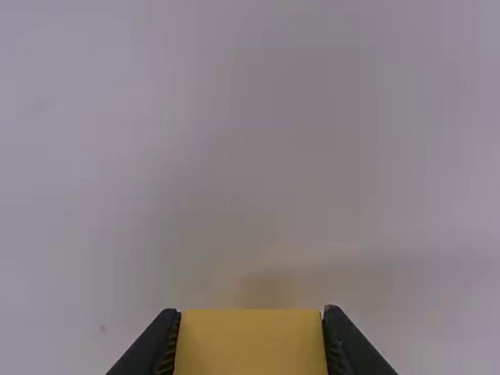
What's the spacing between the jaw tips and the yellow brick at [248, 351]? approx. 13 mm
